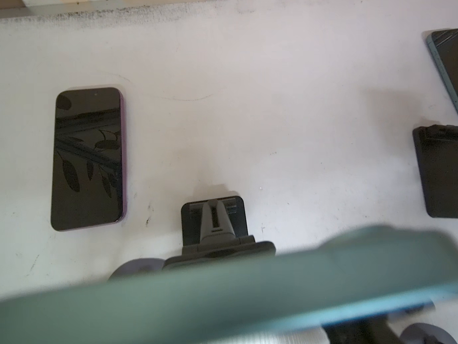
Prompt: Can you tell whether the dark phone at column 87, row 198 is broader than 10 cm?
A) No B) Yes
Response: A

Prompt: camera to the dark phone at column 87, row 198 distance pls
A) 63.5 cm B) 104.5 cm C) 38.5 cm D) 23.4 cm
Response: D

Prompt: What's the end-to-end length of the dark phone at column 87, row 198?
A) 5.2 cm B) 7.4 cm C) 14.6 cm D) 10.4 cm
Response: C

